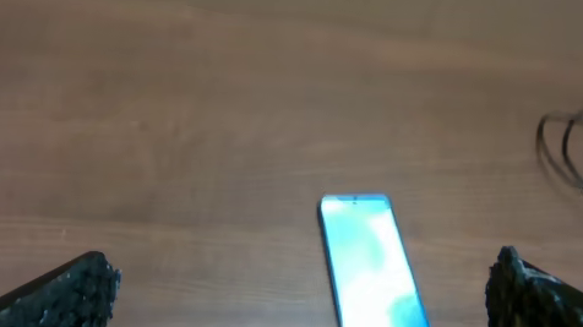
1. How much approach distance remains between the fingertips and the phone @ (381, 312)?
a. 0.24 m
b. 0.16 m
b
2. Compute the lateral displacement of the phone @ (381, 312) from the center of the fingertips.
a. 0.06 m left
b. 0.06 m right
b
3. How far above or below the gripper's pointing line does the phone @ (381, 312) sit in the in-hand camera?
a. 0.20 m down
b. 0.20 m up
a
